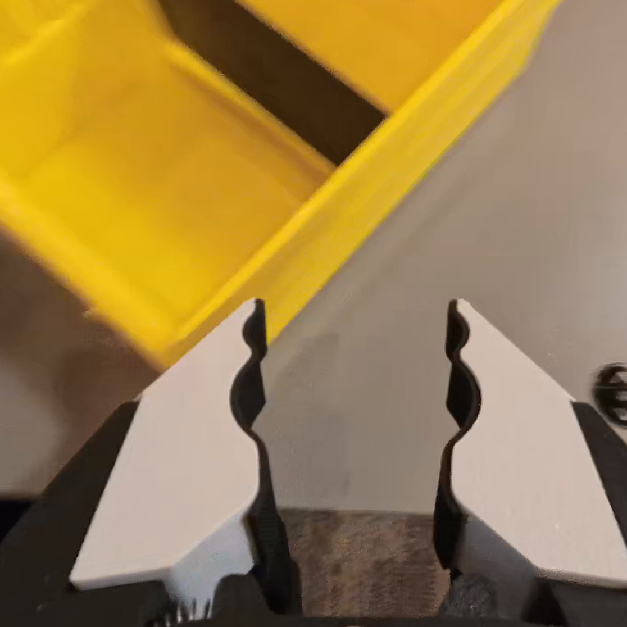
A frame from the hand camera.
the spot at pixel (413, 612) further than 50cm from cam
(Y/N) Y
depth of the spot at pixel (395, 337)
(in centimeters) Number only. 24.4
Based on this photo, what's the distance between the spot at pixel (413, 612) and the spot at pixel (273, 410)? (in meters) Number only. 0.783
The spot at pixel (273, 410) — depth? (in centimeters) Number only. 23.7
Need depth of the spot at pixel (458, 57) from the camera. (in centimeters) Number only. 17.6
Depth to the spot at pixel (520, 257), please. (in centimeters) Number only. 25.1
